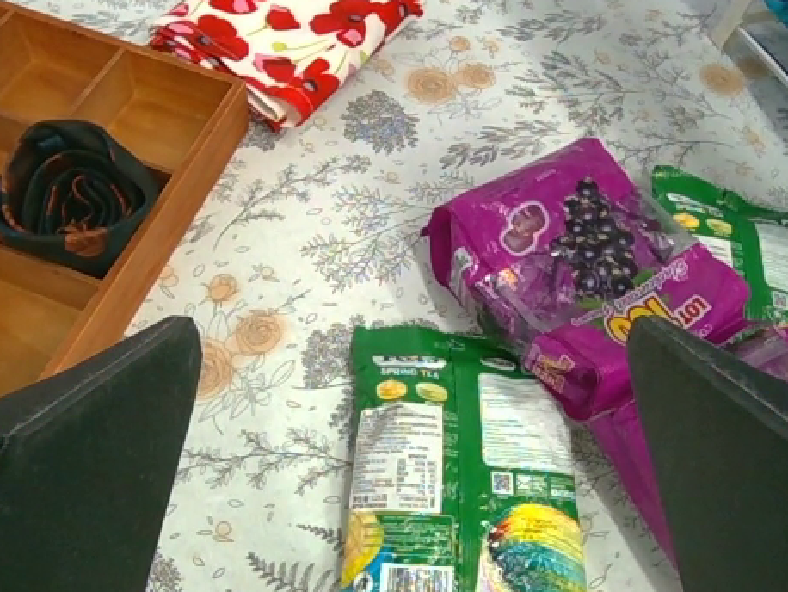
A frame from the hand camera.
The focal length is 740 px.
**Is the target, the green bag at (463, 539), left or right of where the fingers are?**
Right, that's it.

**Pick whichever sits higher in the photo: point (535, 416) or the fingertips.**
The fingertips are higher in the photo.

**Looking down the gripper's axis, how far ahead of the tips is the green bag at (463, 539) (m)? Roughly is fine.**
0.04 m forward.

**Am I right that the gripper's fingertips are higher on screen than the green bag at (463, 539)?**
Yes.

